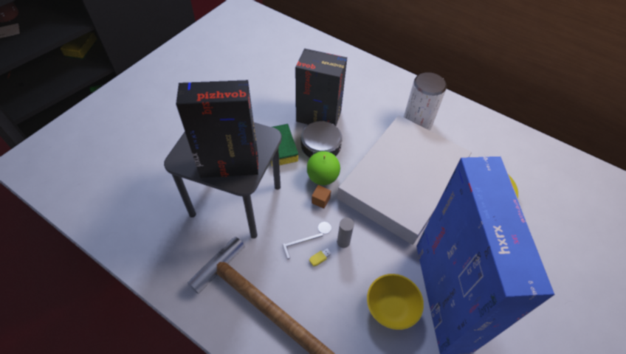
**which is deeper the hammer seen at <254, 296> or the cube seen at <321, 197>**
The cube

**I'm trying to figure out if the box seen at <219, 127> or the point at <266, 177> is closer to the camera. Which?**
The box seen at <219, 127>

**Give me the range from the camera to the can seen at <425, 99>.**
84.8 cm

